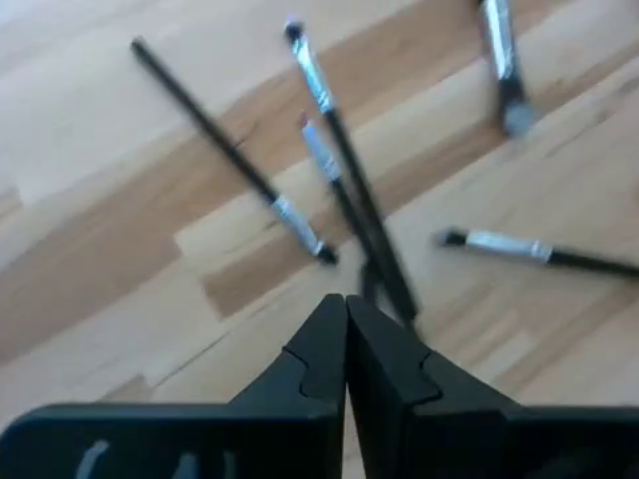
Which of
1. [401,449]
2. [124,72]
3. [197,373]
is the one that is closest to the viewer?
[401,449]

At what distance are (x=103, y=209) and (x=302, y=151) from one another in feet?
0.311

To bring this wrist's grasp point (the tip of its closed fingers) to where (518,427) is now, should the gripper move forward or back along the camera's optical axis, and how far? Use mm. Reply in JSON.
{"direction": "back", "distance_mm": 73}

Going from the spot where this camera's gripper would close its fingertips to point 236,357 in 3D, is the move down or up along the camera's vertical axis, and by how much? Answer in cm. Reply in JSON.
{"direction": "down", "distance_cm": 3.1}

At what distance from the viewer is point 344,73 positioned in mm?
216

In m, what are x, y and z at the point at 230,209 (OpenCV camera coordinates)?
(-0.041, -0.014, 0.197)

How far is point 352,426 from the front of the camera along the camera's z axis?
18.5 cm

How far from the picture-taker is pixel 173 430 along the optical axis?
1.33 inches

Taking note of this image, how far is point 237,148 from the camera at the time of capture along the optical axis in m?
0.203

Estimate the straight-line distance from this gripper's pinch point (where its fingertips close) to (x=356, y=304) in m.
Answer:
0.011

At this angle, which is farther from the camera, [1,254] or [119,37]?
[119,37]

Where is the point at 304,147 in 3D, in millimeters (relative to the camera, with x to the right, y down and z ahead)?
(-8, -44, 207)

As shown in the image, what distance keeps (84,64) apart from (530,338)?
24.7 centimetres

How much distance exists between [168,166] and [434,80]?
13.9 centimetres

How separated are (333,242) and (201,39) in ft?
0.394

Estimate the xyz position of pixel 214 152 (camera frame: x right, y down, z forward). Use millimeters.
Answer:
(-49, -41, 201)

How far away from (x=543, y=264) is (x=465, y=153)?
0.066 metres

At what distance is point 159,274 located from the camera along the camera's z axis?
0.616ft

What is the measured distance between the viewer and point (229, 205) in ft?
0.647

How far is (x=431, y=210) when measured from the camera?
8.17 inches

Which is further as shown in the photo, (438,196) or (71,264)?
(438,196)

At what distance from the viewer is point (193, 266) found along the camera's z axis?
0.624 feet

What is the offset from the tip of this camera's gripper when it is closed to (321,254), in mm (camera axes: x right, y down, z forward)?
(-7, -13, 86)

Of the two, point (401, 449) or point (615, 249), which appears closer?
point (401, 449)

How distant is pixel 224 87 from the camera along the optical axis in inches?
8.19

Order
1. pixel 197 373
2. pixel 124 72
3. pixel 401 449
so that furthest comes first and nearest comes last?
pixel 124 72 → pixel 197 373 → pixel 401 449
